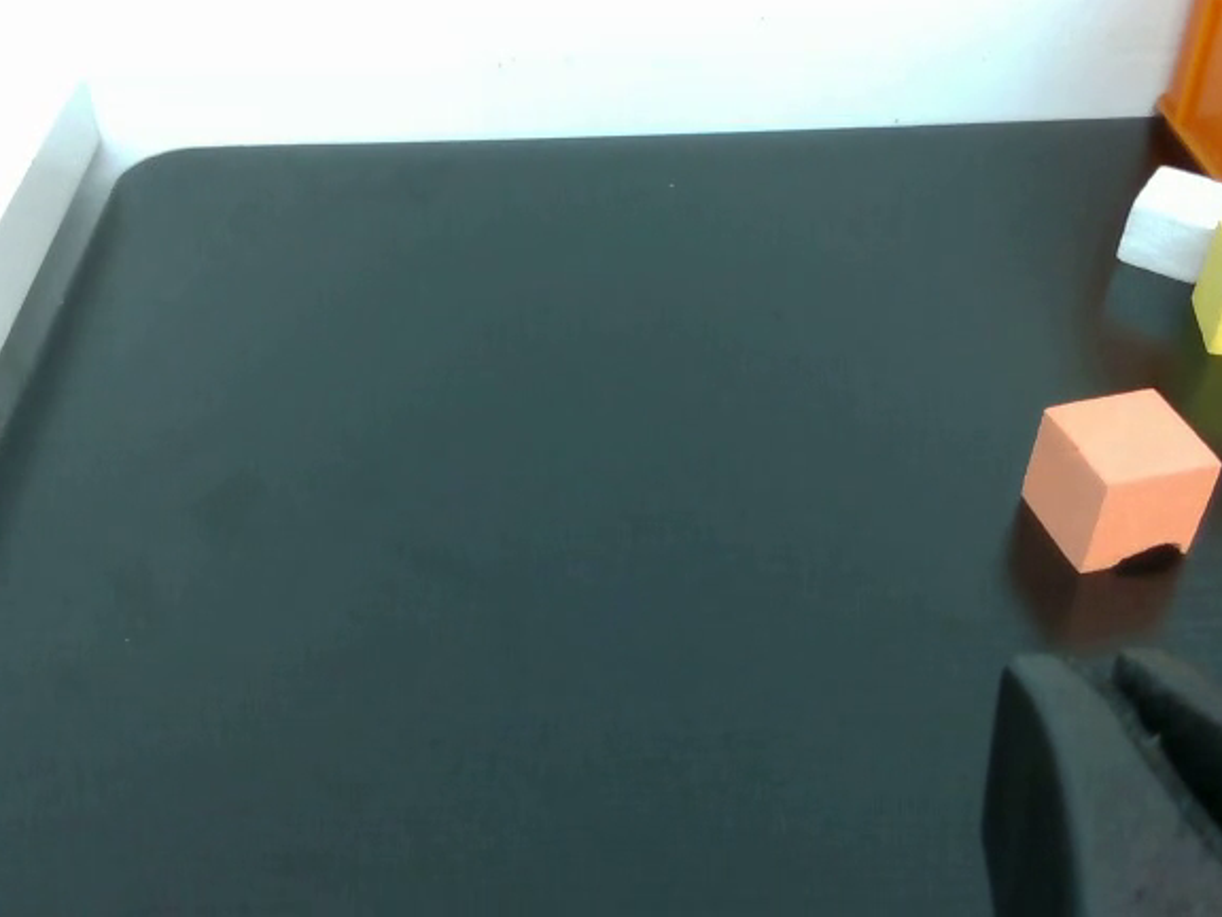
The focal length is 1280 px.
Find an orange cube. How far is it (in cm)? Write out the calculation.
Location: (1121, 478)
Opposite edges: (1022, 502), (1214, 455)
Apparent span = √((1214 - 1022)² + (502 - 455)²) = 198 px
Real span ≈ 6.0 cm
Distance = focal length · real span / apparent span = 1280 · 6.0 / 198 = 38.8 cm
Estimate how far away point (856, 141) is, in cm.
63.0
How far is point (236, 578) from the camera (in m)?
0.40
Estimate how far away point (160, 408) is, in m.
0.47
